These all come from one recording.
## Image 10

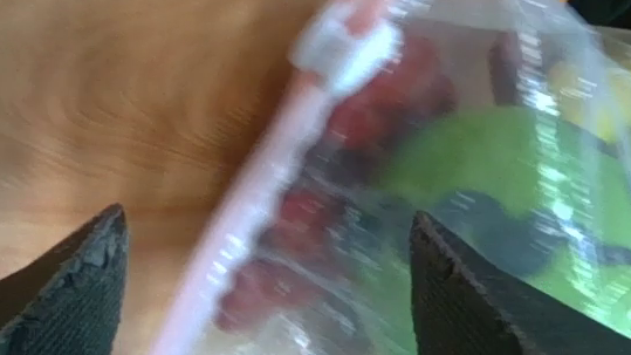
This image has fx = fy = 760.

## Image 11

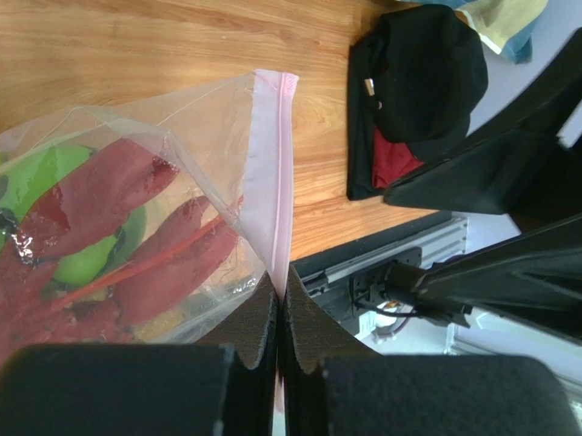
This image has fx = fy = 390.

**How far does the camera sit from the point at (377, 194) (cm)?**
58.3 cm.

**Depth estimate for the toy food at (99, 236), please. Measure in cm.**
31.2 cm.

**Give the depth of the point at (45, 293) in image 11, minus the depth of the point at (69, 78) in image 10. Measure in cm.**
15.0 cm.

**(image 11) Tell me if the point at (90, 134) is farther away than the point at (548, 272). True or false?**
True.

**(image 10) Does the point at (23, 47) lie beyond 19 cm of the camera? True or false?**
False.

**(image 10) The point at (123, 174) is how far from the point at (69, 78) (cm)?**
3.5 cm.

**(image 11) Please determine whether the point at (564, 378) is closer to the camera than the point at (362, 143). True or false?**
False.

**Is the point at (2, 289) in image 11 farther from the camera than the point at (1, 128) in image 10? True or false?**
True.

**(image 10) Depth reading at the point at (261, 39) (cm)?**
20.4 cm.

